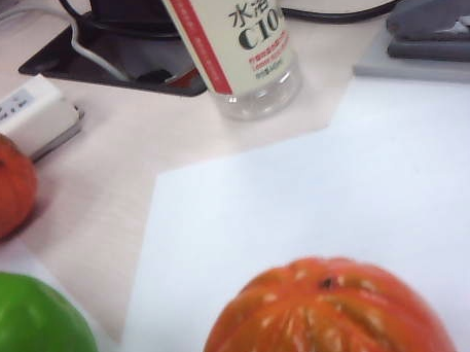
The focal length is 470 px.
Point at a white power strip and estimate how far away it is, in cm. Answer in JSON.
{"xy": [37, 117], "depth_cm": 34.7}
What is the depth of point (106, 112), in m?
0.38
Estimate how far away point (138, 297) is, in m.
0.24
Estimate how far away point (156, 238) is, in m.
0.27
